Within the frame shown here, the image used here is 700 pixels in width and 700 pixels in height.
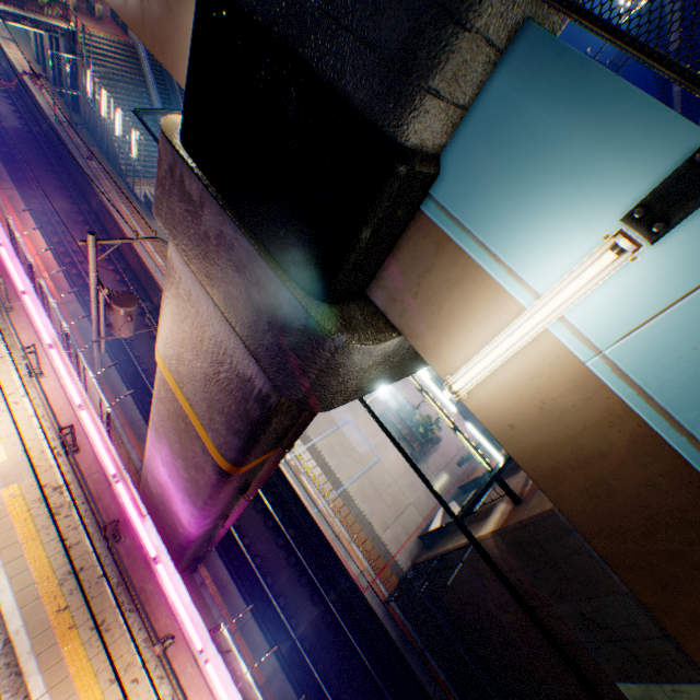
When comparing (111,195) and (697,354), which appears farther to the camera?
(111,195)

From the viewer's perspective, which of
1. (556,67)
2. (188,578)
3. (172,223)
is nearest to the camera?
(556,67)

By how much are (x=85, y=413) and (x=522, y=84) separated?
38.7ft

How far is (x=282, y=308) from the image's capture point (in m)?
3.81

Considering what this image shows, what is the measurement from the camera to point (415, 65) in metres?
2.38

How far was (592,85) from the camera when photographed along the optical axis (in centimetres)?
228

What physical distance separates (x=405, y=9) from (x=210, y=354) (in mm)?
4713

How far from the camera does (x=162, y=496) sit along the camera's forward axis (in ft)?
34.5

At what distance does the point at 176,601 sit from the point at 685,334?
34.2ft

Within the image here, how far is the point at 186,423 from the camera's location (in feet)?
24.0

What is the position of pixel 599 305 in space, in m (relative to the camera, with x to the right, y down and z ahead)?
(1.84, -0.33, 2.57)

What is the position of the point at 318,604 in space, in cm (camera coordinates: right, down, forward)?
(-147, 1198, 1648)

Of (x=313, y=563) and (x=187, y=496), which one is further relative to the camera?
(x=313, y=563)

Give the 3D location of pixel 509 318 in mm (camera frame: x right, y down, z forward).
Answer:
(1394, -273, 3066)

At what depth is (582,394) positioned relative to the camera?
9.34 feet

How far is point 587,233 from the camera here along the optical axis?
250 cm

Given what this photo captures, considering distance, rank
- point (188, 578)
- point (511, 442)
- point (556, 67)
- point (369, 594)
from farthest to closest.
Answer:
point (369, 594) > point (188, 578) > point (511, 442) > point (556, 67)

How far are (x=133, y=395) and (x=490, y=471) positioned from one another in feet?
59.4

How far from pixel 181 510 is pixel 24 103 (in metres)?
40.0

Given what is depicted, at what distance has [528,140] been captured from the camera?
259 centimetres

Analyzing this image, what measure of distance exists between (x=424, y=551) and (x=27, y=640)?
15843 mm

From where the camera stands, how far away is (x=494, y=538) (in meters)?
14.5

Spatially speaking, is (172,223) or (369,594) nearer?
(172,223)
